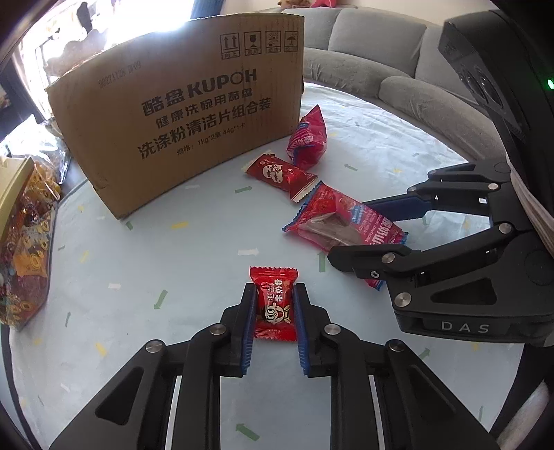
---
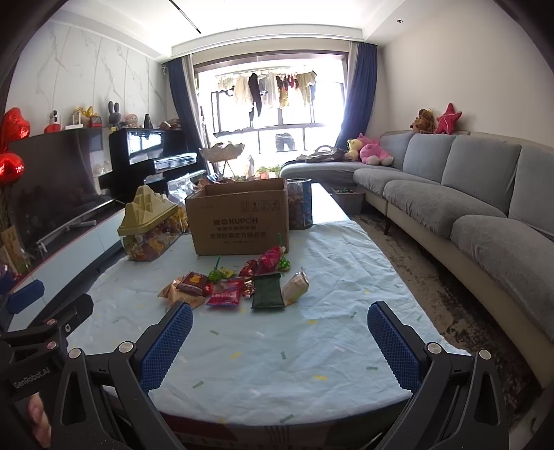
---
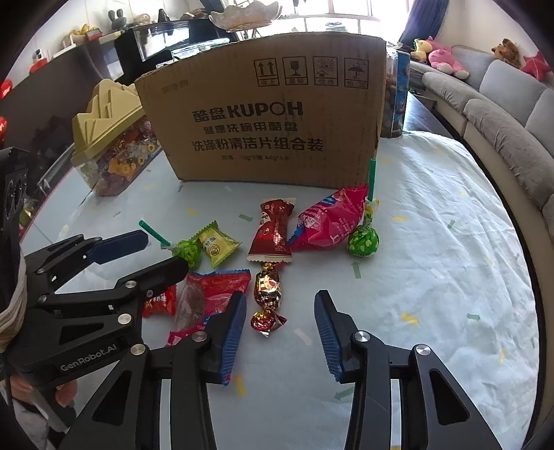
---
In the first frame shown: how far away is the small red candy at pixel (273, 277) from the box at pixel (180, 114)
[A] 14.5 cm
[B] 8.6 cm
A
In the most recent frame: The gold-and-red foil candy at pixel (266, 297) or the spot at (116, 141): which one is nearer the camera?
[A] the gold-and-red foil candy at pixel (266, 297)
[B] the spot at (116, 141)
A
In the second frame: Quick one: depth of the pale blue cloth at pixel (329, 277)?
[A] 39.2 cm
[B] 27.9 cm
A
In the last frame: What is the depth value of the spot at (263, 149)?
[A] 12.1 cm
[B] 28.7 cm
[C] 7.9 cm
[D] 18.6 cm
D
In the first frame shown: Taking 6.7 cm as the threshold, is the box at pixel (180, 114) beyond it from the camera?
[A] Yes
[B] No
A
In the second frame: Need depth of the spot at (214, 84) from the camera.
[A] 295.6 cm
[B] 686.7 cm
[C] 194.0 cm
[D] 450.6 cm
A
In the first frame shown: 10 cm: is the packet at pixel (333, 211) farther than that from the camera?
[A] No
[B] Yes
B
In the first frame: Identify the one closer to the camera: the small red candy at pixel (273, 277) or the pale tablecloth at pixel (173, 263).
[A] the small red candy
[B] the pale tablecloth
A
